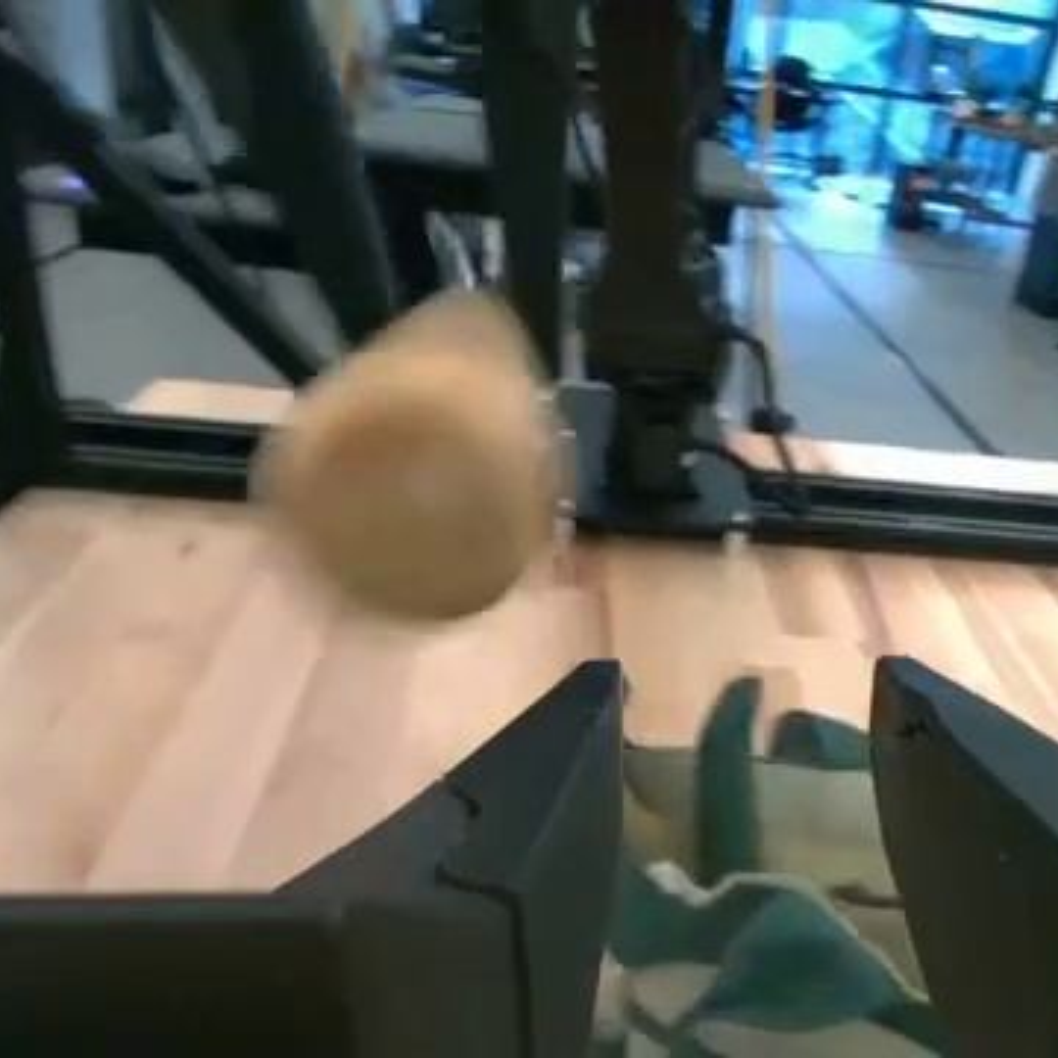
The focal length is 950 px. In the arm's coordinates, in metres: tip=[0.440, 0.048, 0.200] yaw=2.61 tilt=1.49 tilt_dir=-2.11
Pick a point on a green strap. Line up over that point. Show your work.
Green strap: pixel (730, 739)
Spot straight below the gripper: below the picture
Error right in the picture ≈ 0.011 m
Error up in the picture ≈ 0.064 m
Picture right, in the arm's axes = (cos(yaw), sin(yaw)) = (cos(2.61), sin(2.61)) = (-0.862, 0.507)
Picture up, in the arm's axes = (-sin(yaw), cos(yaw)) = (-0.507, -0.862)
Move = error right × picture right + error up × picture up = 0.011 × (-0.862, 0.507) + 0.064 × (-0.507, -0.862) = (-0.042, -0.050) m
Goal = tip + move = (0.440, 0.048) + (-0.042, -0.050) = (0.398, -0.002) m
Length of the move = √((-0.042)² + (-0.050)²) = 0.065 m
Lined up to begin with (within 0.02 m)? 0.065 ≥ 0.02, so no
